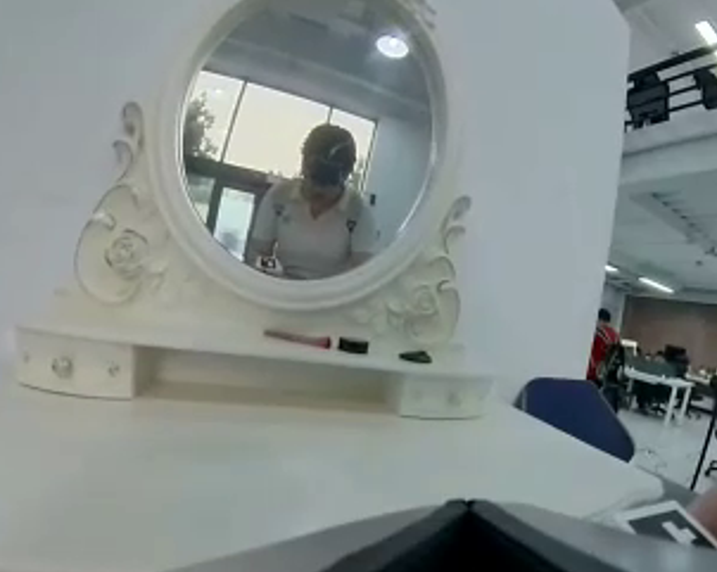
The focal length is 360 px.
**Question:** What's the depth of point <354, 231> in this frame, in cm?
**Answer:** approximately 61 cm

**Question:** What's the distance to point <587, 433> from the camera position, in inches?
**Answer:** approximately 28 in

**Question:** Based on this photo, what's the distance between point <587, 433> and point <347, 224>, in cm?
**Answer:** approximately 75 cm

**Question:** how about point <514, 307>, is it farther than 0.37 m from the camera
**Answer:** yes

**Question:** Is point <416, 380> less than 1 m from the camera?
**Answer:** yes

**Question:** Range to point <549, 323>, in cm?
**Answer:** approximately 72 cm

